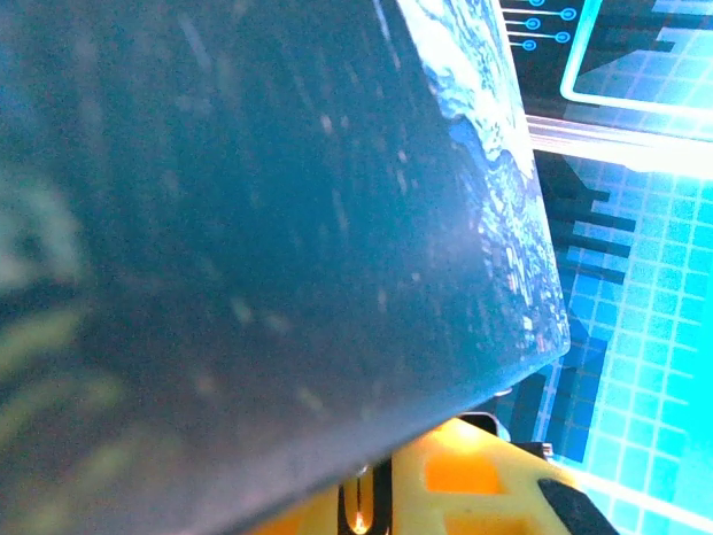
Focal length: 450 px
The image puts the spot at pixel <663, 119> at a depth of 644 mm.
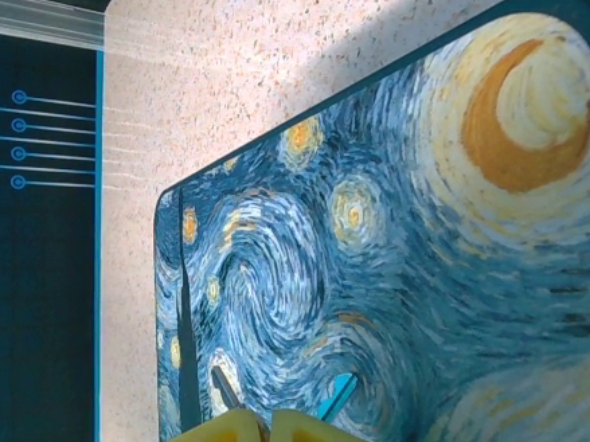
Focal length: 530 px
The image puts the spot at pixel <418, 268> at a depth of 96 mm.
